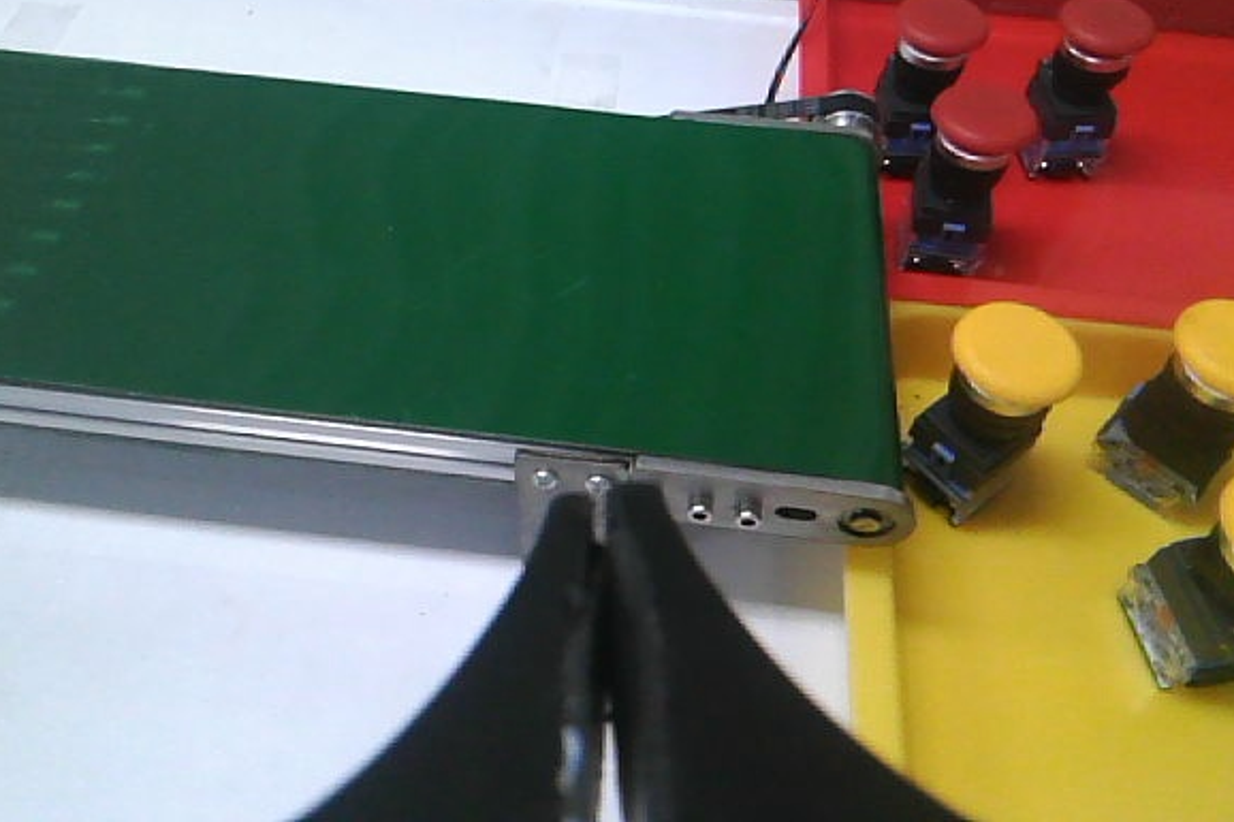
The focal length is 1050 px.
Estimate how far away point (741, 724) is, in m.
0.070
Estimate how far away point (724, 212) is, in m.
0.361
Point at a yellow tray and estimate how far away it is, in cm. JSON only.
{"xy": [1002, 682], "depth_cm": 32.7}
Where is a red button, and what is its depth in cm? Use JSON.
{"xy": [1106, 26], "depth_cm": 42.4}
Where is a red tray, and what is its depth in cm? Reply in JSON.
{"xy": [1179, 223], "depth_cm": 45.9}
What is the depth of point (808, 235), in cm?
35.5
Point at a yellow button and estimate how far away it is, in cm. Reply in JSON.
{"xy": [1017, 357], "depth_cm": 31.3}
